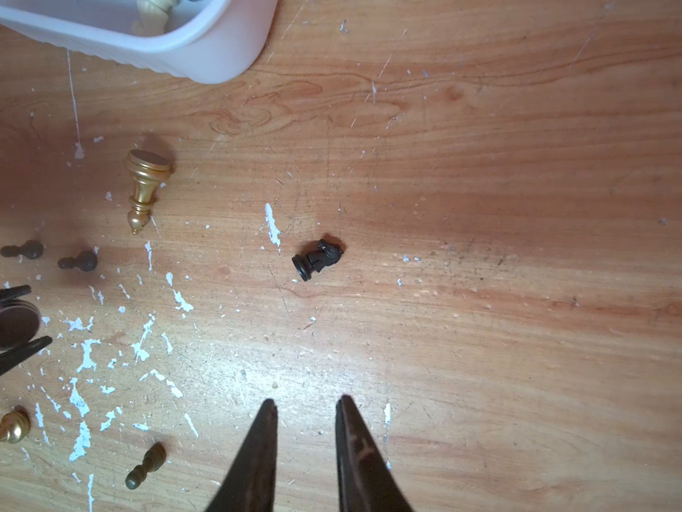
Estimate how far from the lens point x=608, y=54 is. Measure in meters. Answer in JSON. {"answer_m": 0.171}
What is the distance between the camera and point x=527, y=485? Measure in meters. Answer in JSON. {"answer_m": 0.191}
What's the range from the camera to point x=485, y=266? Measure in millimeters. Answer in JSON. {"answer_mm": 185}
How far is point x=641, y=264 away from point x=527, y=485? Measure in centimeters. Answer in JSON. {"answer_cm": 13.5}
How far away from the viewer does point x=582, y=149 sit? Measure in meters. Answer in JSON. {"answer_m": 0.176}
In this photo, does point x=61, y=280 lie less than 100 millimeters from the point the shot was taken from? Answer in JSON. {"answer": false}
